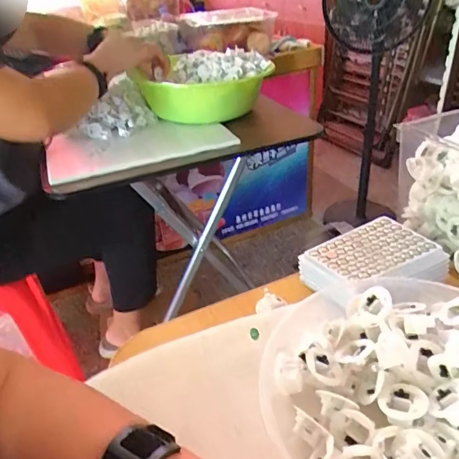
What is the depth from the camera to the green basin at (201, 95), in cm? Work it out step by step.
Edge pixels: (129, 74), (274, 66)
True size across the line of sight ~ 35.0 cm
Size in the image = sqrt((274 - 129)**2 + (74 - 66)**2) = 145 px
Focal length ~ 420 px
Distance = focal length * true size / size in the image = 420 * 35.0 / 145 = 101.4 cm
